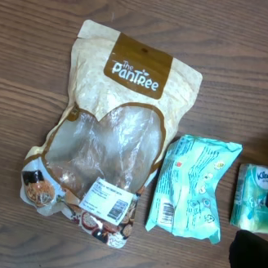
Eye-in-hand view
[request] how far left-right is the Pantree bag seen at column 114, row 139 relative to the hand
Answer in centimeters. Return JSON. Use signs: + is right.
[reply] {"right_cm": 1.3}
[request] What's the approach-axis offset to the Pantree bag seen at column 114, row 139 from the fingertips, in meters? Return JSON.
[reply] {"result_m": 0.185}
